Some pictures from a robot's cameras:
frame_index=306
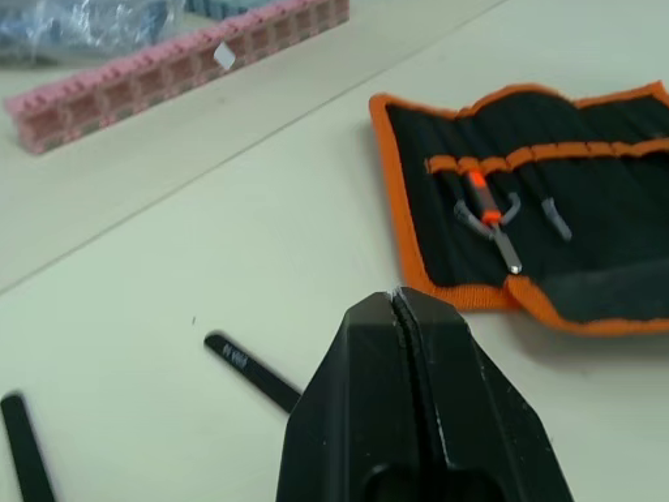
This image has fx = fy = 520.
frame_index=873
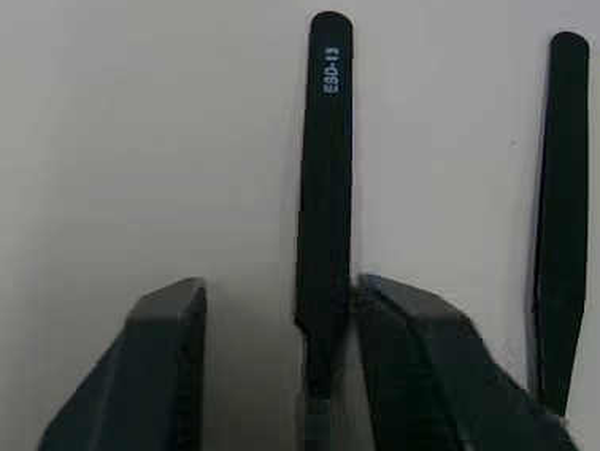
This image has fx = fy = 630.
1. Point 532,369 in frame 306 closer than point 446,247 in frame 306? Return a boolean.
True
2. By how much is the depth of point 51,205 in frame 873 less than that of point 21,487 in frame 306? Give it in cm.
5.9 cm.
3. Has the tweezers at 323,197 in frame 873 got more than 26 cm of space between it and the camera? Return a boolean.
False
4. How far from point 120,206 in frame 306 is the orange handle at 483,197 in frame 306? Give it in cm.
About 19.9 cm.
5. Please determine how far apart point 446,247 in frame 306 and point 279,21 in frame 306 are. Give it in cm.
About 28.3 cm.
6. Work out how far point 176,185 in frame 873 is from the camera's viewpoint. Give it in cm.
About 11.5 cm.
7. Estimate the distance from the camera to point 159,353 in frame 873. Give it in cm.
About 6.7 cm.
